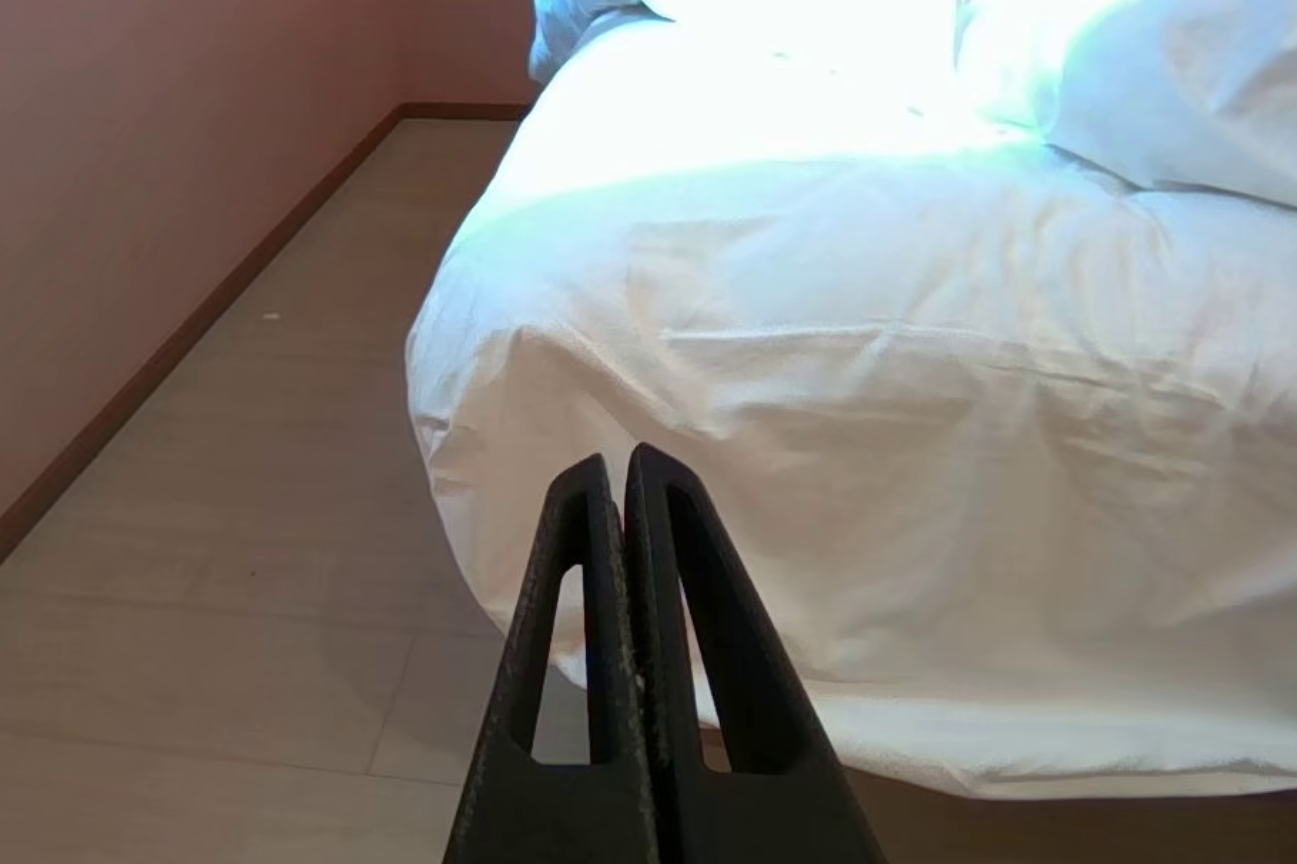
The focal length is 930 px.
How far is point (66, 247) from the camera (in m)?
1.175
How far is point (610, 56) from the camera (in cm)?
76.3
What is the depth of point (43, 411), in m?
1.165
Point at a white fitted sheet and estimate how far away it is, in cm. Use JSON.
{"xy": [1045, 395], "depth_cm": 44.1}
